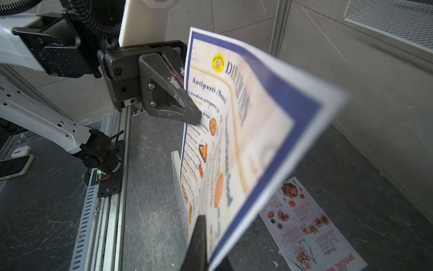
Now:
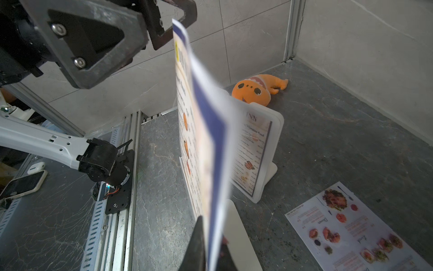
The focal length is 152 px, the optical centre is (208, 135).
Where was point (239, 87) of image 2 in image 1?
hidden
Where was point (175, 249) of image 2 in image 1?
[162, 226]
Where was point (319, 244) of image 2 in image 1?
[274, 222]
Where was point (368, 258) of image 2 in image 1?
[305, 231]
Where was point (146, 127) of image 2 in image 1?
[136, 119]
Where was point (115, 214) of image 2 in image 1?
[107, 197]
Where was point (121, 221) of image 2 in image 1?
[113, 204]
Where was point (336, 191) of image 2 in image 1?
[291, 184]
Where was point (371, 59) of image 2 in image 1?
[330, 81]
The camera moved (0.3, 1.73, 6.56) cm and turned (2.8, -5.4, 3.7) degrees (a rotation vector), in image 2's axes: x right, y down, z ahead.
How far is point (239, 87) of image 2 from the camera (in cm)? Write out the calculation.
Same point in image 1: hidden, so can't triangulate
Depth ≈ 47.1 cm
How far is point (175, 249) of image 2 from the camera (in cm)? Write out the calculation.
Same point in image 1: (162, 226)
Lens distortion: small, but non-square pixels can throw off triangulation
Depth ≈ 33.7 cm
